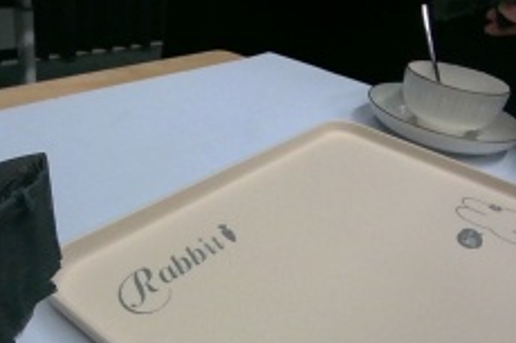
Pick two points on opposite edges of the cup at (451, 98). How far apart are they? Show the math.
Physical size ≈ 10.5 cm
Edge pixels: (403, 86), (501, 111)
Apparent size = √((501 − 403)² + (111 − 86)²) = 101 px
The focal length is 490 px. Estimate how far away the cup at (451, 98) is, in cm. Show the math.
Depth = focal length × physical size / apparent size = 490 × 10.5 / 101 = 50.9 cm
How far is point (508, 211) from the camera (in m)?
0.427
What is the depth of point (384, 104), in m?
0.583
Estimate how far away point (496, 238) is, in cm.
38.5
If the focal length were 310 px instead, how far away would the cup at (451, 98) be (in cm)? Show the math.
Depth = focal length × physical size / apparent size = 310 × 10.5 / 101 = 32.2 cm
